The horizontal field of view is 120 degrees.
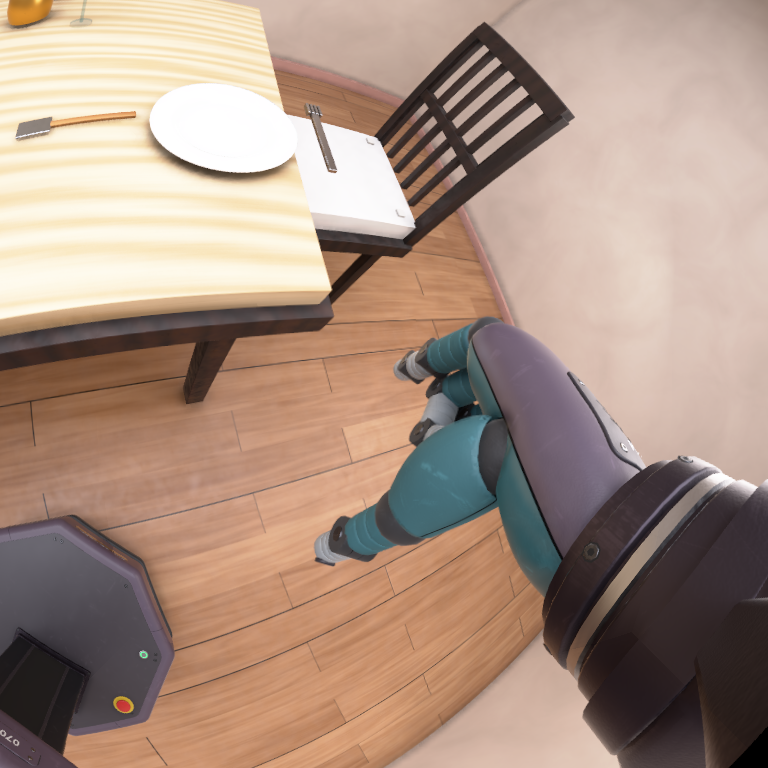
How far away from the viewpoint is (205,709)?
27.12 inches

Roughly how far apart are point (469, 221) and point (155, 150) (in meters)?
2.13

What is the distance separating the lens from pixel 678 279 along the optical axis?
4.257 ft

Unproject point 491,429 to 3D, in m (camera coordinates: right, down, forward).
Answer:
(0.030, 0.013, 0.098)

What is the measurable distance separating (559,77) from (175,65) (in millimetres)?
2143

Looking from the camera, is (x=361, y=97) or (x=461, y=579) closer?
(x=461, y=579)

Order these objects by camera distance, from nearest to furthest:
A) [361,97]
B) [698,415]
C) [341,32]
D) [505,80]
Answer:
[698,415] < [341,32] < [505,80] < [361,97]

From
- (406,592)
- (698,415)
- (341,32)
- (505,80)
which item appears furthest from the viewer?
(505,80)

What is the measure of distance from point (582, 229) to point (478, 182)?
1.27 meters

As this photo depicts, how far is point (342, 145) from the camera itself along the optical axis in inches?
34.48

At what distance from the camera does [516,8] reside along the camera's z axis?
1.44 meters

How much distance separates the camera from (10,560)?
1.334 ft

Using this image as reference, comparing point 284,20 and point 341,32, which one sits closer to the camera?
point 284,20

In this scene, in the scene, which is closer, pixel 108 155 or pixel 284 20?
pixel 108 155

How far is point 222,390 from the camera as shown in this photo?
1063mm

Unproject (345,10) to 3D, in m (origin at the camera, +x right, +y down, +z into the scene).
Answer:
(-0.232, -2.255, 1.383)

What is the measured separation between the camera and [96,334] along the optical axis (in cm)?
31.0

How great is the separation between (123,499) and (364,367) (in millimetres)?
961

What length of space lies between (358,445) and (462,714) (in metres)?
1.30

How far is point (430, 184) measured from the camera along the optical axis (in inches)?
34.40

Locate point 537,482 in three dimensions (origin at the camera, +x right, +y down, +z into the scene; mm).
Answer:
(35, 22, 76)

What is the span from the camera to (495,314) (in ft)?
6.79

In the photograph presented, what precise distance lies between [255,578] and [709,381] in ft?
6.63
